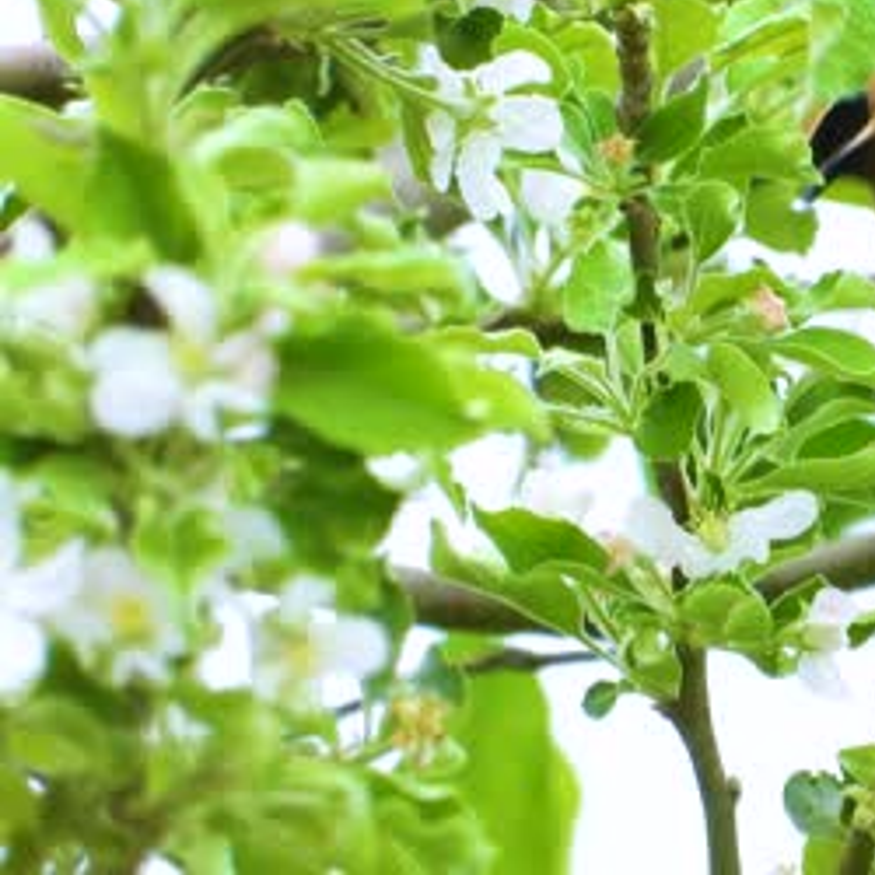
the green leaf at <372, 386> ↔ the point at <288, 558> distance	0.04 metres
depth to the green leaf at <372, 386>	0.92 metres
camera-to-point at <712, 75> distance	1.34 metres
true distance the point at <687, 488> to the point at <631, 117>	0.10 metres
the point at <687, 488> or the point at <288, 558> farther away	the point at <687, 488>
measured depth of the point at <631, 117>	1.35 metres
